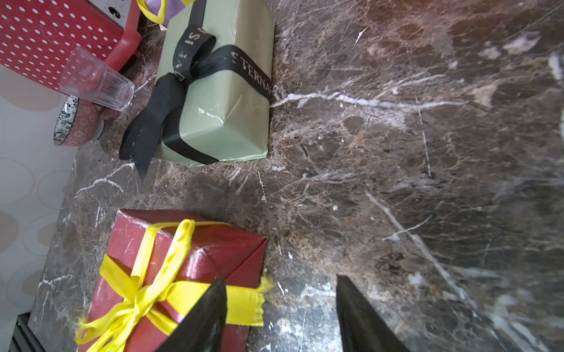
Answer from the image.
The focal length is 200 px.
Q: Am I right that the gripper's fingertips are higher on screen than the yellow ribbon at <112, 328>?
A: Yes
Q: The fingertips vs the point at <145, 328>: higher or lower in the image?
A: Higher
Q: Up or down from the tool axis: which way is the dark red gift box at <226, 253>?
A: Down
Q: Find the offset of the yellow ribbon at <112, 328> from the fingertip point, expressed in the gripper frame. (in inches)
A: Left: 4.8 inches, down: 2.7 inches and forward: 0.7 inches
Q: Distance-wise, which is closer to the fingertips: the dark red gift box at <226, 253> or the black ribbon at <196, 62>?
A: The dark red gift box
